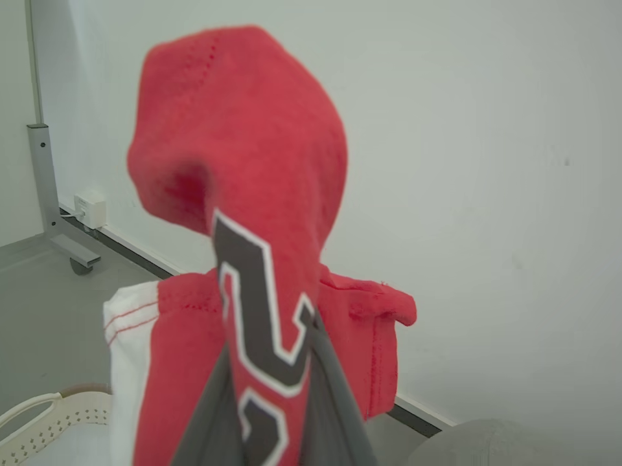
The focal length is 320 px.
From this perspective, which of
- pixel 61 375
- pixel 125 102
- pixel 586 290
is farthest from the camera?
pixel 125 102

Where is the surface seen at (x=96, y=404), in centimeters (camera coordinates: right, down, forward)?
(-33.7, 27.0, 43.6)

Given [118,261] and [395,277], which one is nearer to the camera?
[395,277]

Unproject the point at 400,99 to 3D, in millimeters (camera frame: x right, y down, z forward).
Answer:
(139, -210, 521)

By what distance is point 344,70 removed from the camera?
0.542 meters

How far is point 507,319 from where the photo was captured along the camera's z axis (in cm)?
54.9

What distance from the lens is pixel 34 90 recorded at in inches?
26.70

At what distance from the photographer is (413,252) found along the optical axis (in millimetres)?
581

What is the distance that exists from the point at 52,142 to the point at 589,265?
1348 millimetres

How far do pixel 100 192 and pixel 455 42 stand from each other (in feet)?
3.142

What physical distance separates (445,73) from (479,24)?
6.9 centimetres

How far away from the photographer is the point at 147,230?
2.855ft

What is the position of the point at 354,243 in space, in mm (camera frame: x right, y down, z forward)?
(82, 20, 623)

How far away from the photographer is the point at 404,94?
51.7cm

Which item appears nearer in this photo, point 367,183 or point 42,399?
point 42,399

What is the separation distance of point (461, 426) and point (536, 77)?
473mm

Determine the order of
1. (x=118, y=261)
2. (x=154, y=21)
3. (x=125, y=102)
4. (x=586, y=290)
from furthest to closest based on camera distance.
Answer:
1. (x=118, y=261)
2. (x=125, y=102)
3. (x=154, y=21)
4. (x=586, y=290)

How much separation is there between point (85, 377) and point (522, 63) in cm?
92.3

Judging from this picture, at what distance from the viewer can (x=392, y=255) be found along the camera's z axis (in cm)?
60.1

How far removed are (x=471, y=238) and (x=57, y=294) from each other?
3.144ft

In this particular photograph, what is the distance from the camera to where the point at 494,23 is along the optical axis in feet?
1.470

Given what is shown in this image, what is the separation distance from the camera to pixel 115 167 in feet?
2.767

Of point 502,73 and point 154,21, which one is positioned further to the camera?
point 154,21
